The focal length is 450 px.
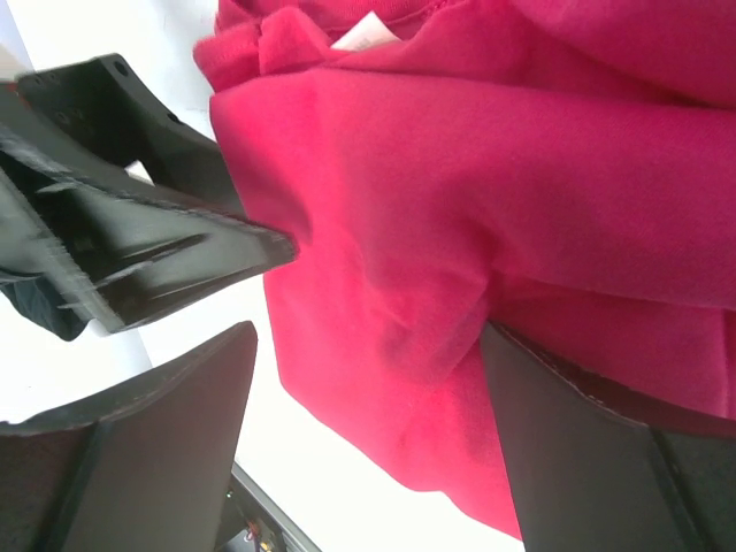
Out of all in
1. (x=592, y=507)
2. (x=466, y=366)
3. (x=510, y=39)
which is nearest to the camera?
(x=592, y=507)

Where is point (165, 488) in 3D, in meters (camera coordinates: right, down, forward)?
(-0.039, 0.043, 0.083)

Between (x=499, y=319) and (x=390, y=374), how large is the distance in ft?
0.17

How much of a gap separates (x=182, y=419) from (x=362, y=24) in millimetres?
139

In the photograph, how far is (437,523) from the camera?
273 mm

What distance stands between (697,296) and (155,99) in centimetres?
23.9

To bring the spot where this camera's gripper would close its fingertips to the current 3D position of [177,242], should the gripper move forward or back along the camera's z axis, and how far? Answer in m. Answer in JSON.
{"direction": "forward", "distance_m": 0.026}

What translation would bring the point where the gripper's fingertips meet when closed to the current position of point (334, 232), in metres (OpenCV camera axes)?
(-0.013, -0.031, 0.029)

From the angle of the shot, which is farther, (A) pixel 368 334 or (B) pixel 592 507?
(A) pixel 368 334

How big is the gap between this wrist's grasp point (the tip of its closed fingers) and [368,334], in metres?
0.03

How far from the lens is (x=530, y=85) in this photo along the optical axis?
0.12 metres

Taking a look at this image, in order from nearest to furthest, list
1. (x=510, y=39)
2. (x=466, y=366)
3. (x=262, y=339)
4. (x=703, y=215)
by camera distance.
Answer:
1. (x=703, y=215)
2. (x=510, y=39)
3. (x=466, y=366)
4. (x=262, y=339)

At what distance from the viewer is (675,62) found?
0.10 m

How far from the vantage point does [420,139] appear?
132 millimetres

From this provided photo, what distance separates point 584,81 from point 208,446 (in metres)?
0.13

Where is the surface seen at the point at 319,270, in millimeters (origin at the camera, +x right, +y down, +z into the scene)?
(-22, 1, 193)

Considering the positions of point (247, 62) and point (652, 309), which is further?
point (247, 62)

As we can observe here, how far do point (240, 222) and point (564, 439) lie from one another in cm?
13.3

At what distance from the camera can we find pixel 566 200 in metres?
0.11

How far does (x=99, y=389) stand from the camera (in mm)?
765

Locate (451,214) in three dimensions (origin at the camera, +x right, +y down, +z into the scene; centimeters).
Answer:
(2.4, -1.6, 13.2)

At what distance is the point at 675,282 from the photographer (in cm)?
10.4

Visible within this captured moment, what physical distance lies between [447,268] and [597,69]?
0.07 meters

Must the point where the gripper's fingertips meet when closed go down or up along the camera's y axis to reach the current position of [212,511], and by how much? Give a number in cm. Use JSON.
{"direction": "down", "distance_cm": 4.2}

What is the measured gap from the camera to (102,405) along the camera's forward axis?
0.08 meters

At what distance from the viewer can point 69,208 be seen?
0.17 meters

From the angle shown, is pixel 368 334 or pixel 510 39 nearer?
pixel 510 39
